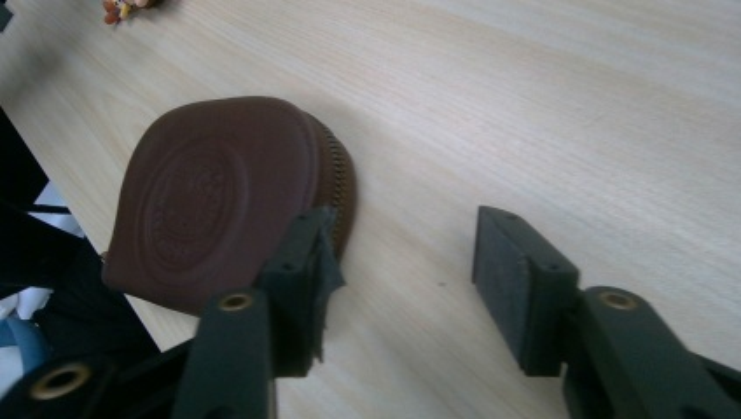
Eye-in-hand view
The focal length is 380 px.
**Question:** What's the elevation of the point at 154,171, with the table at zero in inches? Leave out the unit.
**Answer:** 1.2

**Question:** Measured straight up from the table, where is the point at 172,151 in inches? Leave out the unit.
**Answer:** 1.1

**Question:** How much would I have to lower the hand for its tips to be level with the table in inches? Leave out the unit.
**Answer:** 1.0

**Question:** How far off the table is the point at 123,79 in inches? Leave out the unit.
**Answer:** 0.0

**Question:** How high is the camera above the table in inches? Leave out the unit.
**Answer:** 5.1

